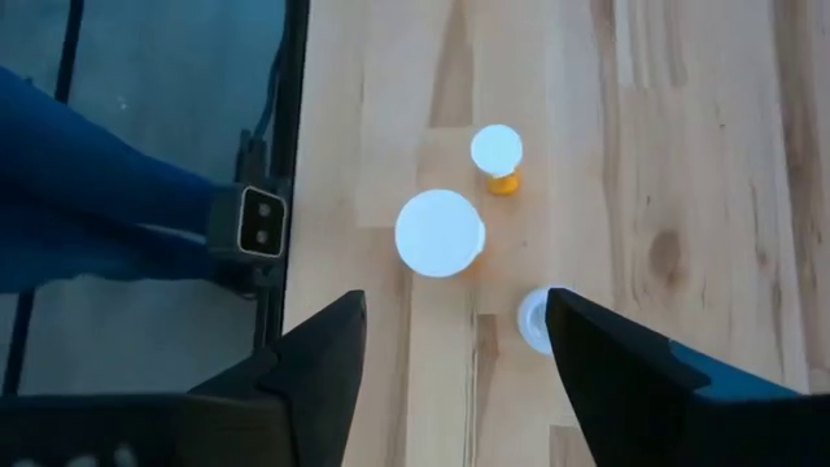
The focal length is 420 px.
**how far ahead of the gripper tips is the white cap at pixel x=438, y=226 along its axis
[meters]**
0.101

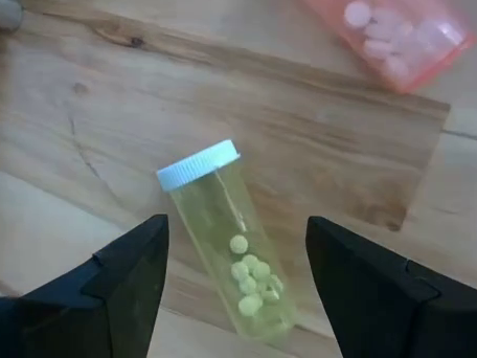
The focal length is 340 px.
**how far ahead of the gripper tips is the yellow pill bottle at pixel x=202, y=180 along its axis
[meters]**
0.015

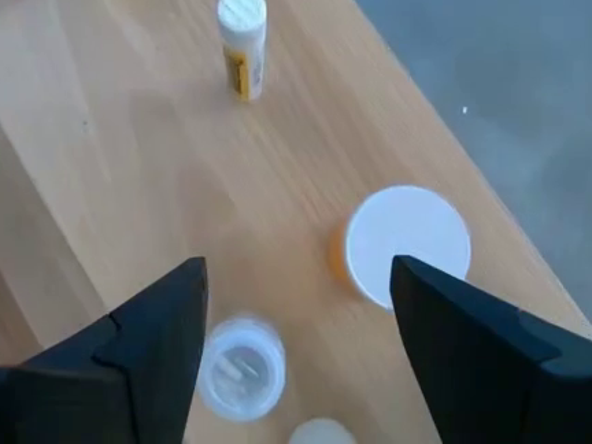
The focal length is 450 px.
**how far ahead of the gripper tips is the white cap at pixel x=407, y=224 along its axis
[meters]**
0.051

